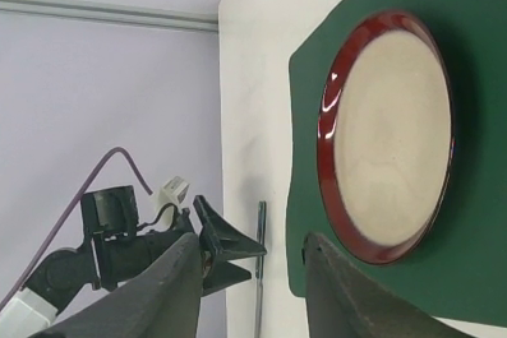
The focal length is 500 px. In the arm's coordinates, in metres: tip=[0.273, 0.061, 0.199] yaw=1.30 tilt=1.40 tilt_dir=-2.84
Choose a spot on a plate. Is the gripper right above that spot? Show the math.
Plate: at (386, 142)
Where the gripper would land: right of the picture
Gap right in the picture ≈ -0.204 m
Gap up in the picture ≈ 0.073 m
Picture right, in the arm's axes = (cos(yaw), sin(yaw)) = (cos(1.30), sin(1.30)) = (0.267, 0.964)
Picture up, in the arm's axes = (-sin(yaw), cos(yaw)) = (-0.964, 0.267)
Move = gap right * picture right + gap up * picture up = -0.204 * (0.267, 0.964) + 0.073 * (-0.964, 0.267) = (-0.125, -0.177) m
Goal = tip + move = (0.273, 0.061) + (-0.125, -0.177) = (0.148, -0.116) m
Length of the move = sqrt((-0.125)^2 + (-0.177)^2) = 0.217 m
Lined up (within 0.02 m)? 0.217 >= 0.02, so no
